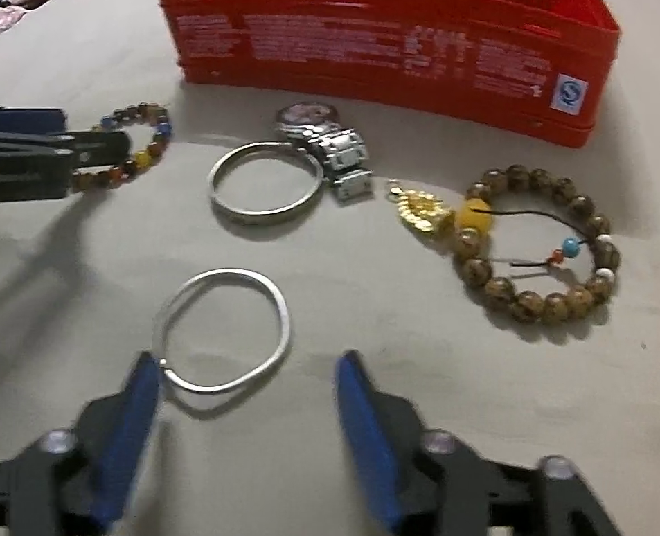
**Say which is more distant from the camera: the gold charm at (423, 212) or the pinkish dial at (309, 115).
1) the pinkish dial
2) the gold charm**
1

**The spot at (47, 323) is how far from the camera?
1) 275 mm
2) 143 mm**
2

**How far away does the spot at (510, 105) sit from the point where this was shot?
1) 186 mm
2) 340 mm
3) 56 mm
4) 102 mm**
1

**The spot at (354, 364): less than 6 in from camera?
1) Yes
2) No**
1

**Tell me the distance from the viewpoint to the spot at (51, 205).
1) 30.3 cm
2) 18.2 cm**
2

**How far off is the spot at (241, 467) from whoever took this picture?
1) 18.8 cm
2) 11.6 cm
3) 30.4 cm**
2

